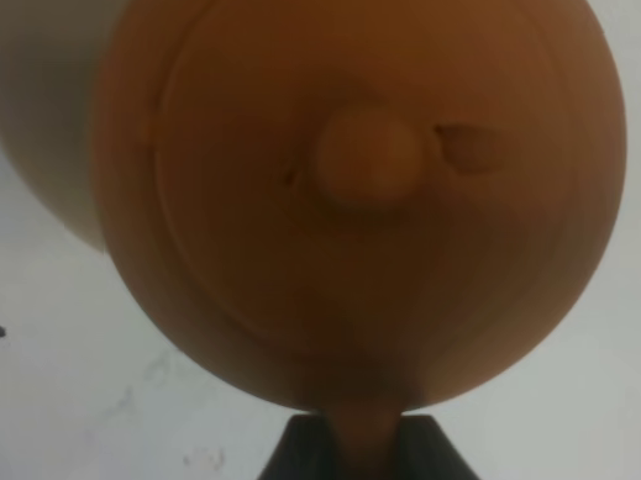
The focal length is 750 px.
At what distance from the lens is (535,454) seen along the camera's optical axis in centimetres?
23.1

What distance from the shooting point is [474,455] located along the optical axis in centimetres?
22.8

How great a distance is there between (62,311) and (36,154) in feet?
0.141

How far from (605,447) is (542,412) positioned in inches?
1.03

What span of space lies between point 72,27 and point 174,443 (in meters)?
0.115

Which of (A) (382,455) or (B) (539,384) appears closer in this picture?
(A) (382,455)

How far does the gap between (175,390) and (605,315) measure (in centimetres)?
12.5

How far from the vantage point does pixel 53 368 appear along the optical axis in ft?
0.667

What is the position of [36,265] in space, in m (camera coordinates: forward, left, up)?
(0.194, 0.072, -0.007)

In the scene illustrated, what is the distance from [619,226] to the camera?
208 mm

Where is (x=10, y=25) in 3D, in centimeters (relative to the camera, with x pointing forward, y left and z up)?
(16.7, 6.7, 4.7)

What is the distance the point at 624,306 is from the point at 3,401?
17.5 cm

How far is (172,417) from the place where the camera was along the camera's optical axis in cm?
21.2

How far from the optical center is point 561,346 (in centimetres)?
21.9

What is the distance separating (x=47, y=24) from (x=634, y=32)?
0.141 meters

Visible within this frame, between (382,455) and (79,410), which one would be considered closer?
(382,455)

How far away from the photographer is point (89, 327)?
0.659ft

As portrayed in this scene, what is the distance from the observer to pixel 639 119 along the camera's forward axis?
0.655ft

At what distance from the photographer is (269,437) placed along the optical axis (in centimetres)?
21.8

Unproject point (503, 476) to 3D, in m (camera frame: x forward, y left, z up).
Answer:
(0.232, -0.057, -0.073)

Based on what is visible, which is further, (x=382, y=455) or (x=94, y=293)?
(x=94, y=293)
